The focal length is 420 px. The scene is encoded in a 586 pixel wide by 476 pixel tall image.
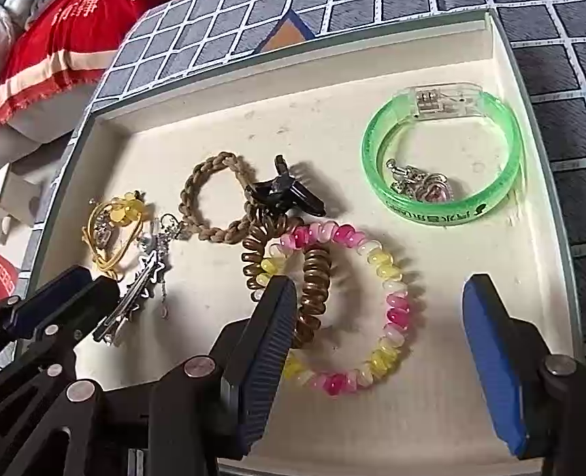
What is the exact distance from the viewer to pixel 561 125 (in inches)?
6.59

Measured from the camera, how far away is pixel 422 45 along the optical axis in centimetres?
20.0

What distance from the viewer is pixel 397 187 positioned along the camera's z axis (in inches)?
7.12

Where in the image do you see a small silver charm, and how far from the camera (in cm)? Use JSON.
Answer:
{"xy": [423, 187], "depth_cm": 17.7}

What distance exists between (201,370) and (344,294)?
10.3cm

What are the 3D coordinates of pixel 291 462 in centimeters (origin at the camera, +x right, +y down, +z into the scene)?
(-0.5, 9.4, 15.9)

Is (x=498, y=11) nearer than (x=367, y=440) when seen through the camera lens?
No

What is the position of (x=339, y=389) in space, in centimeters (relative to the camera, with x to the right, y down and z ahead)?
(1.6, 5.9, 15.4)

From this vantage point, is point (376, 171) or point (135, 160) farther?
point (135, 160)

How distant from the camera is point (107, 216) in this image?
0.871 feet

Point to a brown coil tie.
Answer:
(287, 255)

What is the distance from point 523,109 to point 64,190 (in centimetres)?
28.7

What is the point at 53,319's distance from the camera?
169 mm

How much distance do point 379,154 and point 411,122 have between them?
0.088 feet

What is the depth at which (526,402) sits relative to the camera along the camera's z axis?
0.067 meters

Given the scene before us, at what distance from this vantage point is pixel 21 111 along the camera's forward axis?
1.091 metres

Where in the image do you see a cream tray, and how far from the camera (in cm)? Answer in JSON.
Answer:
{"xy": [321, 71], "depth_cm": 22.9}

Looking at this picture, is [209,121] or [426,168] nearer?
[426,168]

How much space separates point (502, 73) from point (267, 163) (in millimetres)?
135

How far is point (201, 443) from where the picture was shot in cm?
6.6

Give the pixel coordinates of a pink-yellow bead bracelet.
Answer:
(382, 316)

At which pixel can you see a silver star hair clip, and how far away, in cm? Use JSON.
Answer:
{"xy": [137, 296], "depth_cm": 22.4}
